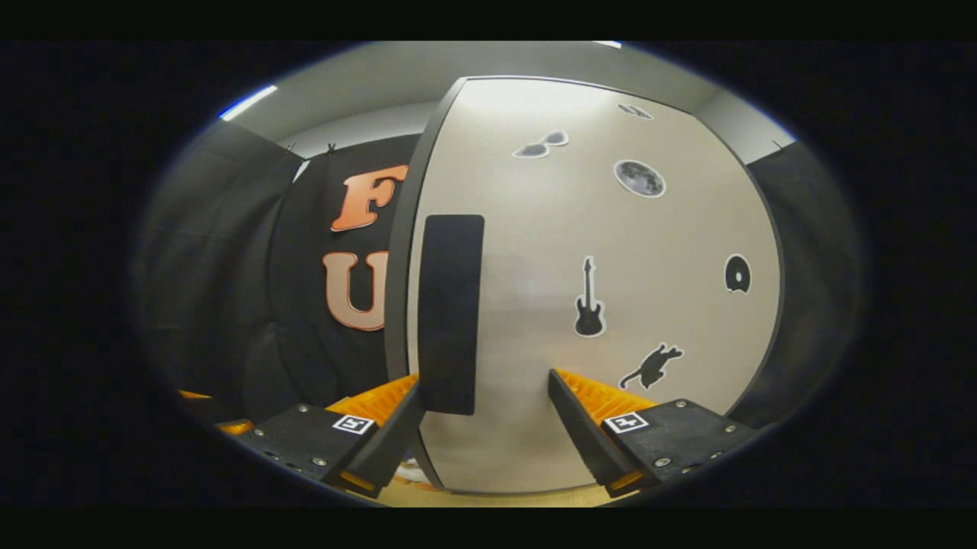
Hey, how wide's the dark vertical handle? 1.3 in
